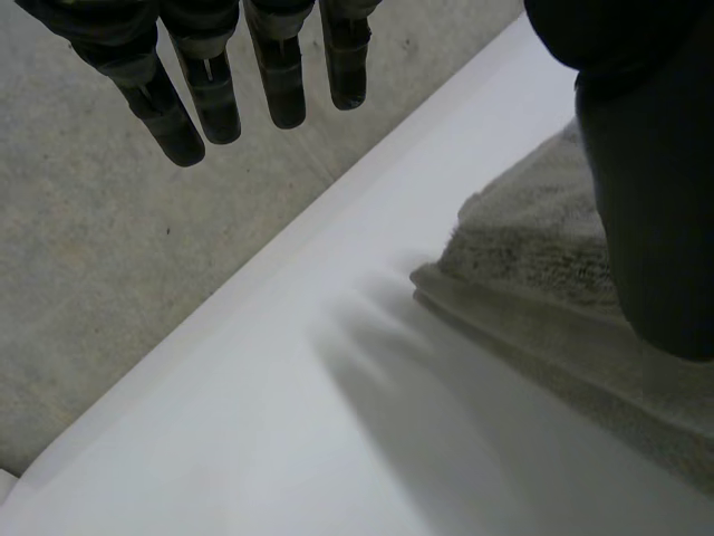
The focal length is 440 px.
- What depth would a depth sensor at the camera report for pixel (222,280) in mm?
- Depth: 603 millimetres.
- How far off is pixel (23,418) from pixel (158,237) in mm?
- I'd say 292 millimetres.
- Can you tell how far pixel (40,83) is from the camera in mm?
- About 493 millimetres from the camera.
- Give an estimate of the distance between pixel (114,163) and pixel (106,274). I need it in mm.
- Around 139 millimetres.
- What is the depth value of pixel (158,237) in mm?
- That's 567 millimetres.
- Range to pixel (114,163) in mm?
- About 533 millimetres.
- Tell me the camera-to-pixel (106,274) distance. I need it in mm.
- Maybe 556 millimetres.
